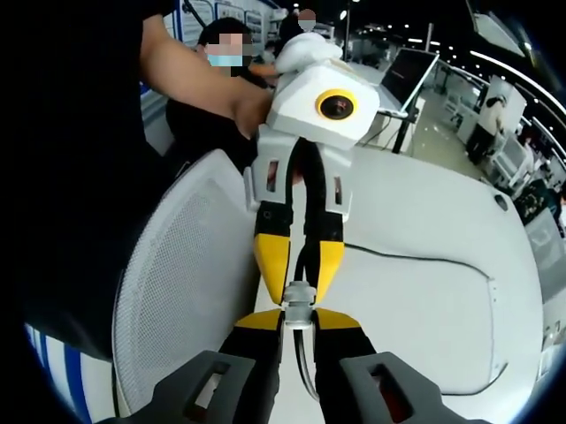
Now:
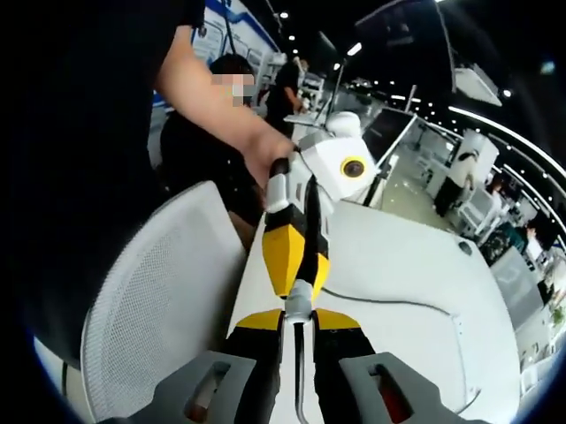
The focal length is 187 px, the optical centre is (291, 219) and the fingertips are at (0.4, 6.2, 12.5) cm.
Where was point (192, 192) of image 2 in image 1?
[199, 164]
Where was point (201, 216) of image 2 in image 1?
[214, 186]
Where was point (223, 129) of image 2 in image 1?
[209, 102]
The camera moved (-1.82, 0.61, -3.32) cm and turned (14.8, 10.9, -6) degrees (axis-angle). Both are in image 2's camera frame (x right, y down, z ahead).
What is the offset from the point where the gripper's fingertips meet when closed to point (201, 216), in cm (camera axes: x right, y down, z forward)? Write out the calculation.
In image 1: (214, 186)
Lens distortion: too large to triangulate
Estimated depth ≈ 30.4 cm
Right of the camera ≈ -15.9 cm
Down from the camera ≈ -0.4 cm
Offset = (right, down, depth) - fingertips = (-15.9, -0.4, 30.4) - (0.4, 6.2, 12.5) = (-16.3, -6.6, 17.9) cm
Between the fingers? no
